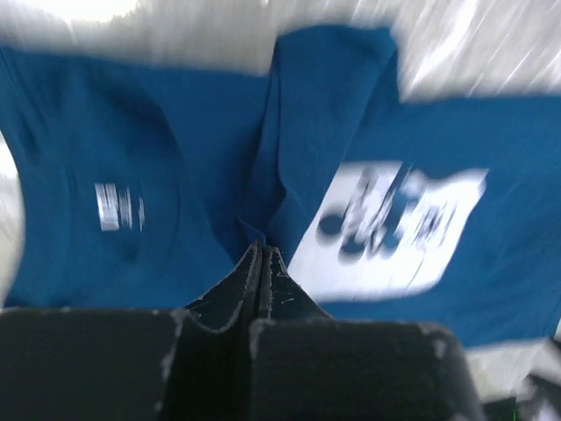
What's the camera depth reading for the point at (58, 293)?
21.8 centimetres
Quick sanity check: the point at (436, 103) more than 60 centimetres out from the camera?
no
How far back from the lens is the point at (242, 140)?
21.2 centimetres
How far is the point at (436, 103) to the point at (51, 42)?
24.4 centimetres
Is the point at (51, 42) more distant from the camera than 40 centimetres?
no
